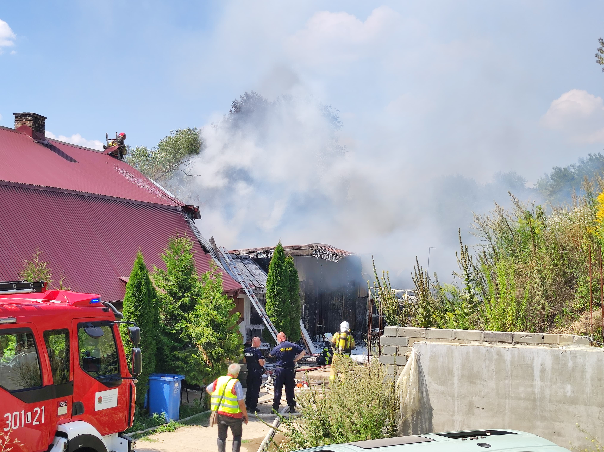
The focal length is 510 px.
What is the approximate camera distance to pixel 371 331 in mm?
14938

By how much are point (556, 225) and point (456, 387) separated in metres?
5.19

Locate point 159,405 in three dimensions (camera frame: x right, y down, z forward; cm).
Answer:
(-272, 343, 968)

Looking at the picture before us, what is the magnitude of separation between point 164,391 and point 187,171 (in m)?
33.6

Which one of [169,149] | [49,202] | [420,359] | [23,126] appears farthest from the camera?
[169,149]

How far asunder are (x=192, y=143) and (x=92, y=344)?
127 feet

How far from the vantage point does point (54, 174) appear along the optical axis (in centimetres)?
1377

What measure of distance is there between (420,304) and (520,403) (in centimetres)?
232

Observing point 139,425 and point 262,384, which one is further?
point 262,384

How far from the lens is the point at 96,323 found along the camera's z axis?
630cm

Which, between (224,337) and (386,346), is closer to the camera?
(386,346)

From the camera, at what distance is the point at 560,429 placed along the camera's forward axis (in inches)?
246

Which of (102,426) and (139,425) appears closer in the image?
(102,426)

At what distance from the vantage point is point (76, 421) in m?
5.73

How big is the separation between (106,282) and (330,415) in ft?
24.2

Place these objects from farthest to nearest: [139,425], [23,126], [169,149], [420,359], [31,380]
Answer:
[169,149] → [23,126] → [139,425] → [420,359] → [31,380]

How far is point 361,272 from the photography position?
20234mm

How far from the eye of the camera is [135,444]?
27.6ft

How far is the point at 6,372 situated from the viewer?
5180mm

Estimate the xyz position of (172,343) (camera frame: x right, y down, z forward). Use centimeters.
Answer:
(-260, 235, 1017)

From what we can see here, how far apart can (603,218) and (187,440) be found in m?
8.30

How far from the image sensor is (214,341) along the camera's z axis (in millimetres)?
10219

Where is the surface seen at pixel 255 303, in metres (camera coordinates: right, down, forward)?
(-1.48, 2.45, 16.08)
